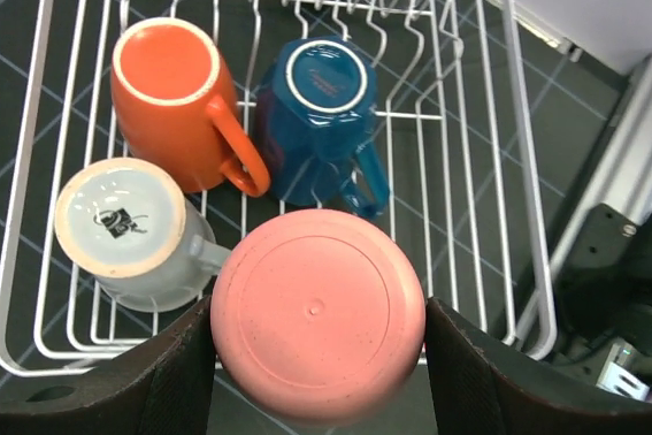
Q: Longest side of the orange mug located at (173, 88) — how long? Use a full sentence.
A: The actual length of the orange mug located at (173, 88) is close to 0.116 m.
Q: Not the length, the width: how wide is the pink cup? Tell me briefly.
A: The pink cup measures 0.055 m across.
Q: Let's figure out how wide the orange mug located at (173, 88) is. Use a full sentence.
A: Measured across, the orange mug located at (173, 88) comes to 0.075 m.
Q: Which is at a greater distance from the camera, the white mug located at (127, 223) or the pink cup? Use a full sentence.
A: Given the white mug located at (127, 223) and the pink cup, the farther one from the lens is the white mug.
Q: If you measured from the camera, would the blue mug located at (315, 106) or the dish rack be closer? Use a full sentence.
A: Looking at the blue mug located at (315, 106) and the dish rack, the camera sits closer to the blue mug.
